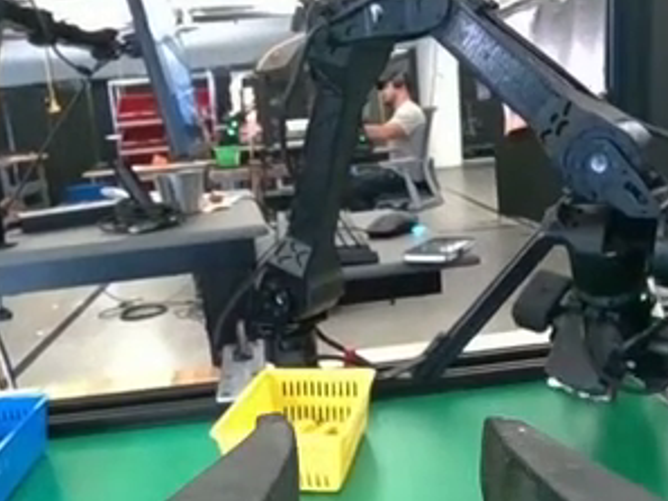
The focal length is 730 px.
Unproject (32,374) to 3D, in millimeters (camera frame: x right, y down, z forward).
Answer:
(-1367, 562, 3243)

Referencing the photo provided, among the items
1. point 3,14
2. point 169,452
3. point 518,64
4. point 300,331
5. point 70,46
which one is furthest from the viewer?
point 70,46

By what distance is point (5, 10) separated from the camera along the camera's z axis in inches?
42.22

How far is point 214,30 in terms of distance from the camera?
4.790 m

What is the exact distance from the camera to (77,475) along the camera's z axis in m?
0.649

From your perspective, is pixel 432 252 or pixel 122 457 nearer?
pixel 122 457

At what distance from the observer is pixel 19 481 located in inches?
25.30

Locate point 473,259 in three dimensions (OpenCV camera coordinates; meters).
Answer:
(0.221, 0.016, 1.165)

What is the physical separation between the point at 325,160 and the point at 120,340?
3157 millimetres

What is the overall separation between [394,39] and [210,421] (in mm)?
414

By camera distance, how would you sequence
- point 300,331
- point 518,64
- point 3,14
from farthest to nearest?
point 3,14 > point 300,331 > point 518,64

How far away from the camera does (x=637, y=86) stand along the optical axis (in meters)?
0.751

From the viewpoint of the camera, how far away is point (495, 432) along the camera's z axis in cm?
9.9

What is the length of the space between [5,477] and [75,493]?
6.1 centimetres

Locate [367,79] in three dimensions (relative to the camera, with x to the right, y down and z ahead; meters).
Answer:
(0.030, -0.151, 0.670)

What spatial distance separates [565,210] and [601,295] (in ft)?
0.257

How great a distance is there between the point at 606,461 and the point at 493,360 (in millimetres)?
232

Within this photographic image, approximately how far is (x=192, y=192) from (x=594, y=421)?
81.5cm

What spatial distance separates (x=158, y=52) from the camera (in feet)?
3.551

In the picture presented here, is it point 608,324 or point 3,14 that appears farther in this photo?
point 3,14

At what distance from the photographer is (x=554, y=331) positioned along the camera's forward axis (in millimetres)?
658

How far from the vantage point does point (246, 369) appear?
823 mm

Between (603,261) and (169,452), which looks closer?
(603,261)
